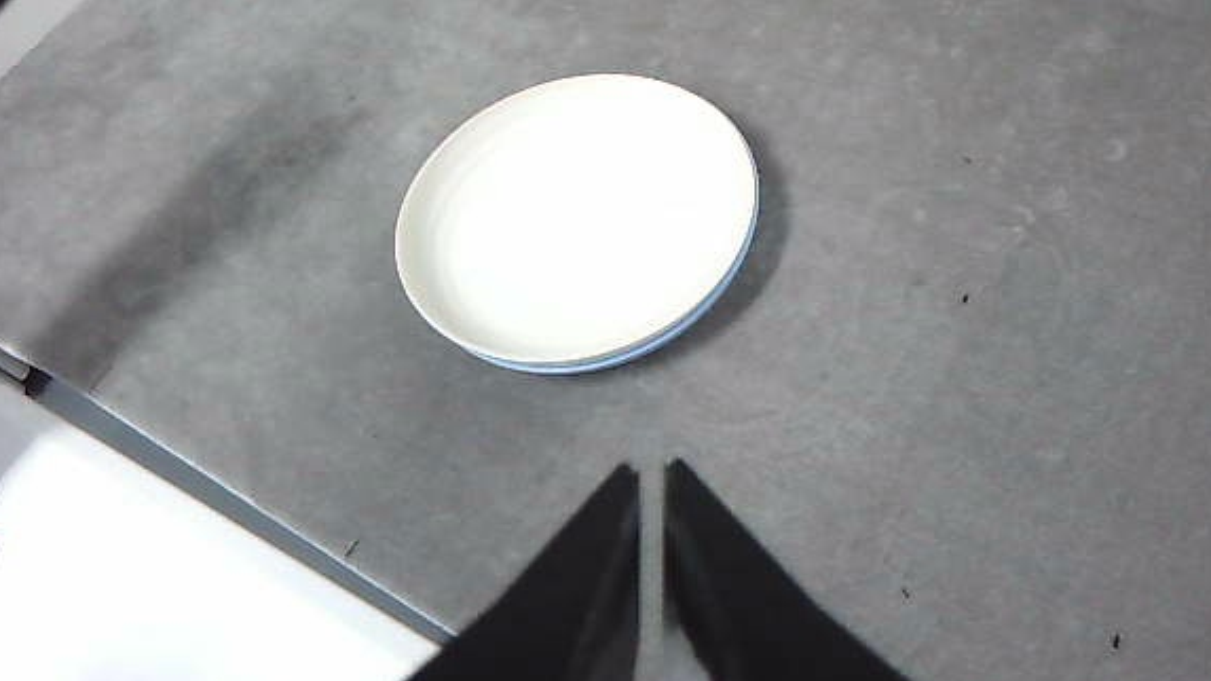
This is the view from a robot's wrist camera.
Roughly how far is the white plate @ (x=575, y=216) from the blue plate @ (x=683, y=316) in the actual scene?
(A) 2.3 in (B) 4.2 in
B
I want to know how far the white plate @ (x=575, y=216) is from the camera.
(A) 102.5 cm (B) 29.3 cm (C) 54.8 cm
C
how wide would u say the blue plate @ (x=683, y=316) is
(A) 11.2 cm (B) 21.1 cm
B
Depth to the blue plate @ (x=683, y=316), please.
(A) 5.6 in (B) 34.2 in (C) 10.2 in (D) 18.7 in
D
